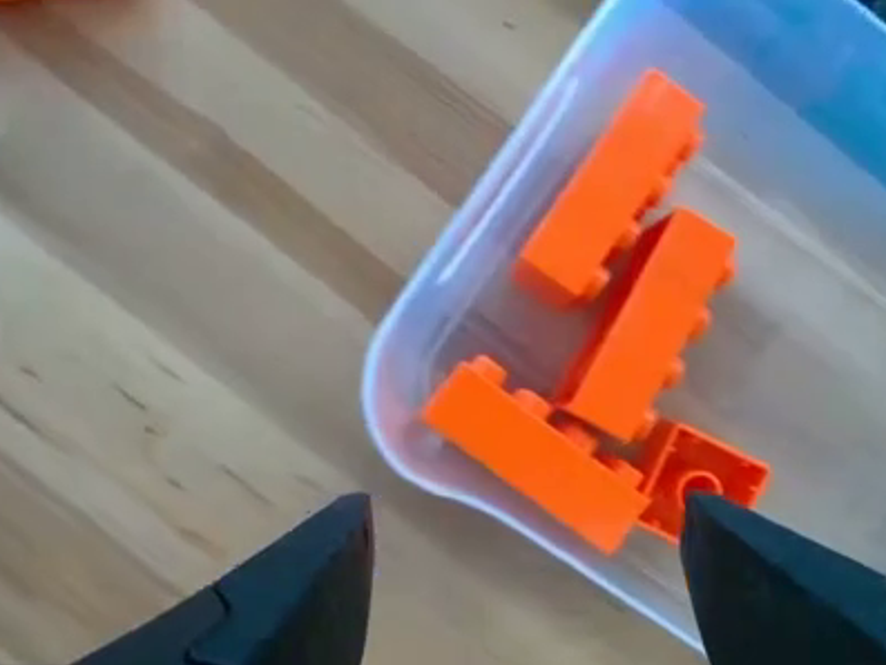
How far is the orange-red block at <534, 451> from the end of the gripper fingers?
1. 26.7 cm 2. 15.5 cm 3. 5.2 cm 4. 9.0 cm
4.

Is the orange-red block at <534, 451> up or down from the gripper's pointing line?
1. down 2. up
1.

